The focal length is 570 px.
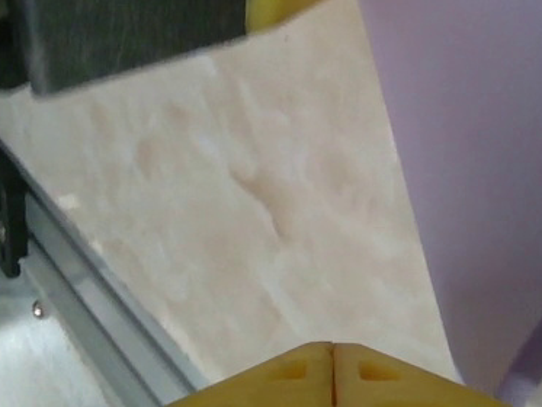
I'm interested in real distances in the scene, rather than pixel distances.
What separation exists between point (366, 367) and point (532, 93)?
0.051 meters

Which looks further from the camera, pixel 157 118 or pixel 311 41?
pixel 157 118

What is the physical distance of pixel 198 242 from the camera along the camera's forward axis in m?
0.185

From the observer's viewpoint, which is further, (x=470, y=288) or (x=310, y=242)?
(x=310, y=242)

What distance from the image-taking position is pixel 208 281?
0.187m

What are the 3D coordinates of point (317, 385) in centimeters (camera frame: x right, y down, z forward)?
(0.6, 2.4, 7.7)

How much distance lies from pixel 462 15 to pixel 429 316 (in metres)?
0.062

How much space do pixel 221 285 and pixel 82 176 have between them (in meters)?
0.096

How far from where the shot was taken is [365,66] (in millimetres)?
114

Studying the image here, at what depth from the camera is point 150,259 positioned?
0.215 m

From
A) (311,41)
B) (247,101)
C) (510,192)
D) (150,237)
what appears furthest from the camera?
(150,237)

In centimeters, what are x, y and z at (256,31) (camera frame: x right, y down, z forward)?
(-0.2, -2.5, 8.2)

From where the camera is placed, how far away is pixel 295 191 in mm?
141

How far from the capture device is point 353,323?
139 mm

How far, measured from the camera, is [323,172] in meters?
0.132

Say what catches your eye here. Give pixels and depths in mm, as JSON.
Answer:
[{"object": "rail", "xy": [82, 268], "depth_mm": 275}]

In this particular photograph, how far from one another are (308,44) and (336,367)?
0.072m

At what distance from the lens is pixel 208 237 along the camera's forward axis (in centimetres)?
17.9
